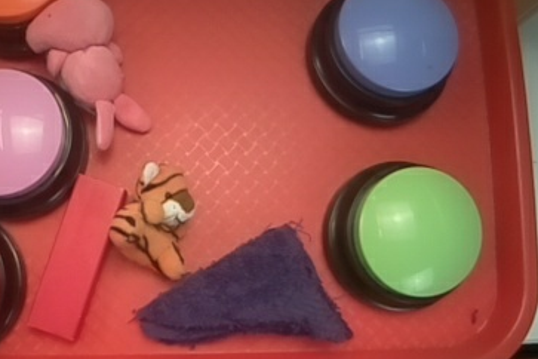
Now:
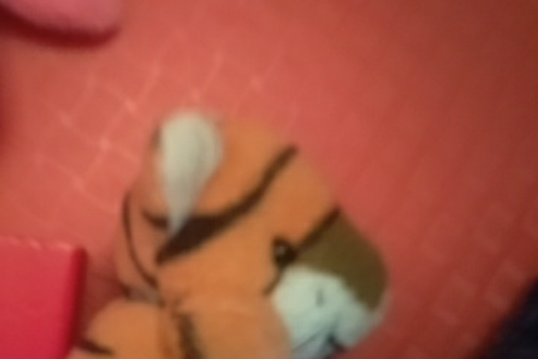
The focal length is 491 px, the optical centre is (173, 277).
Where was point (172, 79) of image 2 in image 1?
[162, 148]
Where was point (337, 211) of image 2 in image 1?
[185, 189]
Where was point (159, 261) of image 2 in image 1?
[141, 193]
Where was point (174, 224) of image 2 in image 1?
[144, 185]
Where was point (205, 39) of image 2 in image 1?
[175, 137]
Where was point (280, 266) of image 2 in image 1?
[166, 198]
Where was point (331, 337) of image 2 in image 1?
[176, 217]
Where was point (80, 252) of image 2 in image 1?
[125, 191]
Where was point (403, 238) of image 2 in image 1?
[224, 208]
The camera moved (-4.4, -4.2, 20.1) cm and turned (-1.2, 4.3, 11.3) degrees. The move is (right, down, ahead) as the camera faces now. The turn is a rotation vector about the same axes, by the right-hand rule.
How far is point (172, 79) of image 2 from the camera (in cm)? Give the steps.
Same point in image 1: (162, 148)
Lens distortion: small
With the camera's turn undone = (162, 148) rotated by (1.2, -4.3, -11.3) degrees = (99, 145)
Shift in x = 99 − 172 = -73 px
Pixels from centre = 99 − 173 = -74 px
Depth = (focal length × move right − pixels from centre × move ahead) / shift = (491 × (-4.4) − (-74) × 20.1) / (-73) = (-2160.4 − (-1487.4)) / (-73) = -673 / (-73) = 9.2 cm
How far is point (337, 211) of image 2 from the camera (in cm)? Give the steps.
Same point in image 1: (185, 189)
Lens distortion: small
With the camera's turn undone = (185, 189) rotated by (1.2, -4.3, -11.3) degrees = (130, 181)
Shift in x = 130 − 337 = -207 px
Pixels from centre = 130 − 173 = -43 px
Depth = (focal length × move right − pixels from centre × move ahead) / shift = (491 × (-4.4) − (-43) × 20.1) / (-207) = (-2160.4 − (-864.3)) / (-207) = -1296.1 / (-207) = 6.3 cm
